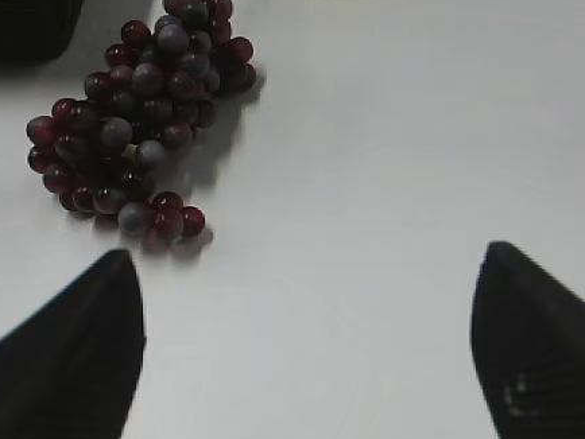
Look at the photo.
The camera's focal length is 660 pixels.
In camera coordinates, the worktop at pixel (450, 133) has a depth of 44 cm.
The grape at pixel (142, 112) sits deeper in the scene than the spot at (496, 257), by 28 cm.
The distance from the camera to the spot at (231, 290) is 38 cm.
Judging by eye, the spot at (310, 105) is 46 cm from the camera.
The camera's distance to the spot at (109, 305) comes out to 10 cm.
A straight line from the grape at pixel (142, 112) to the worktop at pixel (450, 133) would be 20 cm long.
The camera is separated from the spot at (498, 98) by 45 cm.
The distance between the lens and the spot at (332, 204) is 41 cm.
